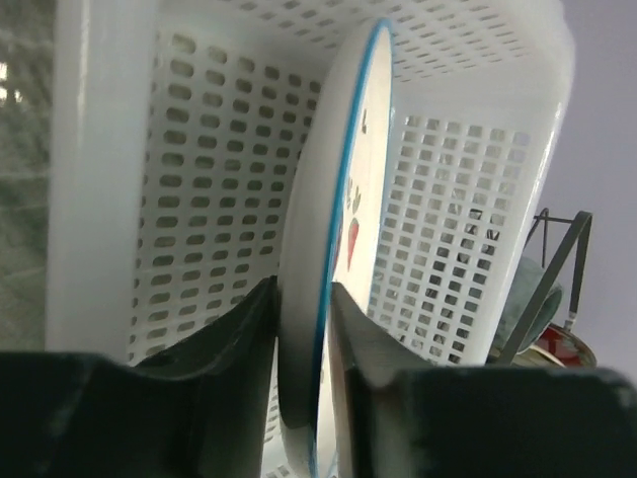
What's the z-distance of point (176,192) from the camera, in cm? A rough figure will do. 17 centimetres
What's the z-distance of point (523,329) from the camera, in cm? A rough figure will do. 35 centimetres
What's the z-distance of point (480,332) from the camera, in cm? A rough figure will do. 27 centimetres
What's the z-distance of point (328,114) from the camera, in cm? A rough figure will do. 12 centimetres
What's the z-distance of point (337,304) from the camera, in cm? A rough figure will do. 12 centimetres
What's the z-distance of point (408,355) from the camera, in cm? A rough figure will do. 8 centimetres
